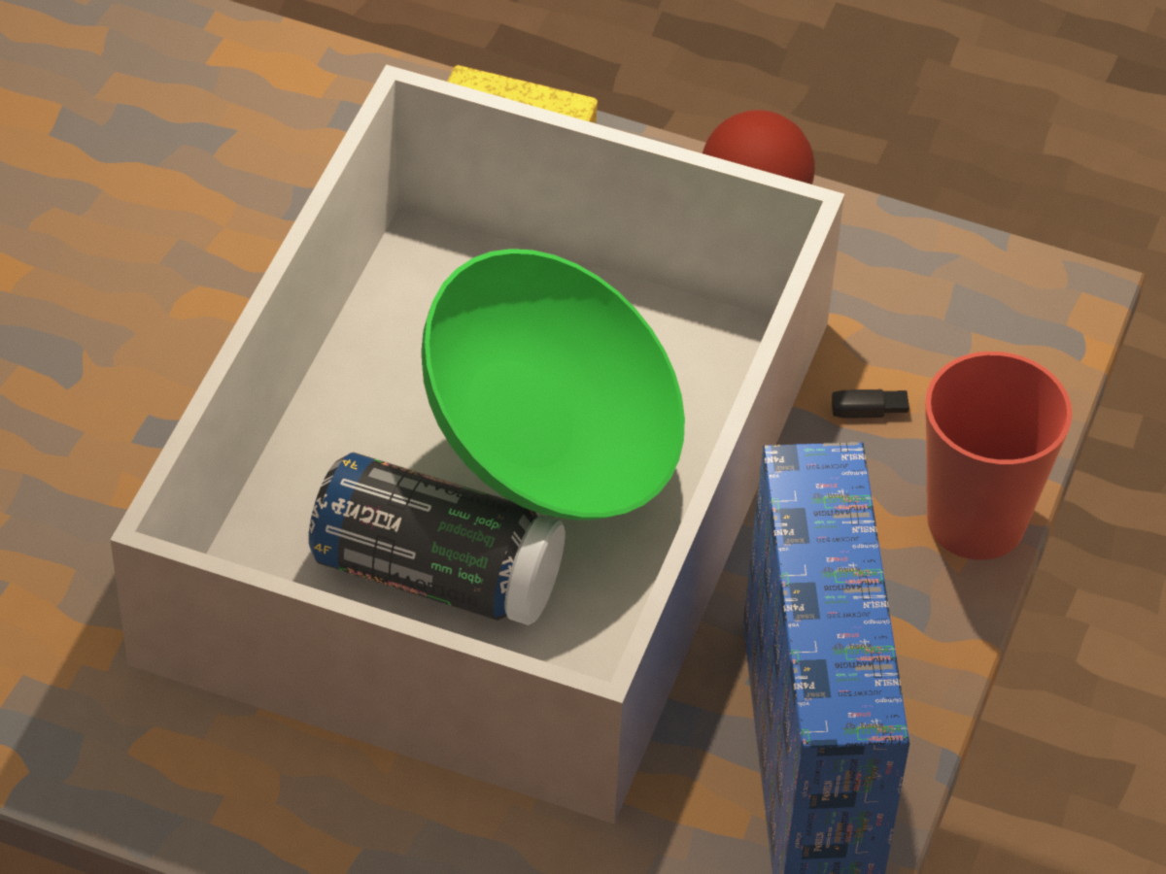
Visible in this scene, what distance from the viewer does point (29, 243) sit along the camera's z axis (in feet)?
6.886

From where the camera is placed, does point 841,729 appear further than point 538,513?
No

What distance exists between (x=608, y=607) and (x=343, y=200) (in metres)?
0.304

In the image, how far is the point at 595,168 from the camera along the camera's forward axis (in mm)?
2028

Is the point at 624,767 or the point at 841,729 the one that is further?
the point at 624,767

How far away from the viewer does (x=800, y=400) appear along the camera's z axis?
6.673 feet

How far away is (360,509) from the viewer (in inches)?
74.23

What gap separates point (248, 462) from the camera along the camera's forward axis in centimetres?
197.0

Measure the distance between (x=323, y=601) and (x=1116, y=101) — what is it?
5.595 feet

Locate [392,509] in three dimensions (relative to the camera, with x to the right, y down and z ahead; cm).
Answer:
(-11.0, 4.2, 188.3)

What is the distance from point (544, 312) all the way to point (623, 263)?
0.413 feet

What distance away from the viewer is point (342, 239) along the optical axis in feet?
6.638

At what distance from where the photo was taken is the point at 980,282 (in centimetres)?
210.1

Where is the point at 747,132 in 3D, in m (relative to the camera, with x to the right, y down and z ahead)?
(0.105, -0.194, 2.078)

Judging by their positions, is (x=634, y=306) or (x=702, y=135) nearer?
(x=634, y=306)

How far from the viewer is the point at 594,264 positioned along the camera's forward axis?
2096 millimetres

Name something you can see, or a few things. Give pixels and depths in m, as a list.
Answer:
- plug (869, 403): 2.018 m
- bowl (551, 386): 1.969 m

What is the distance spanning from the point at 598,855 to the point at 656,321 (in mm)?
394
